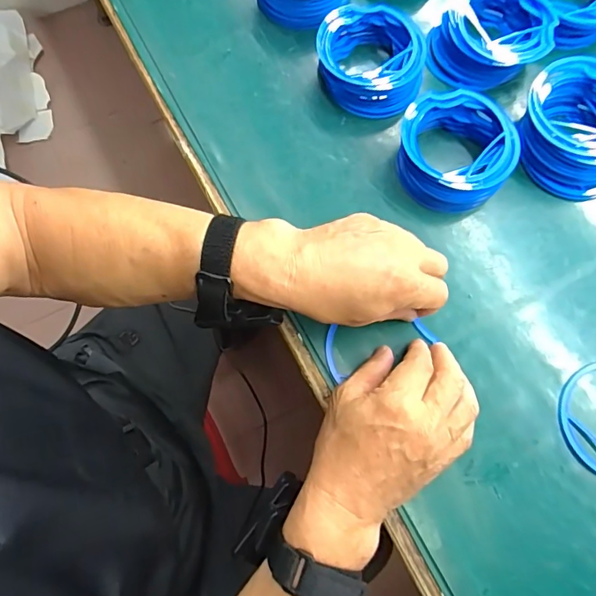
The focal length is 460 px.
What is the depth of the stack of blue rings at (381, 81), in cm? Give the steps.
Edges: (369, 5), (369, 119)
Actual size: about 11.0 cm
Size in the image = 119 - 5 = 114 px
Depth = focal length * actual size / size in the image = 460 * 11.0 / 114 = 44.4 cm
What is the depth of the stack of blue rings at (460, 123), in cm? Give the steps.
Edges: (397, 151), (520, 151)
Actual size: about 11.0 cm
Size in the image = 520 - 397 = 123 px
Depth = focal length * actual size / size in the image = 460 * 11.0 / 123 = 41.1 cm
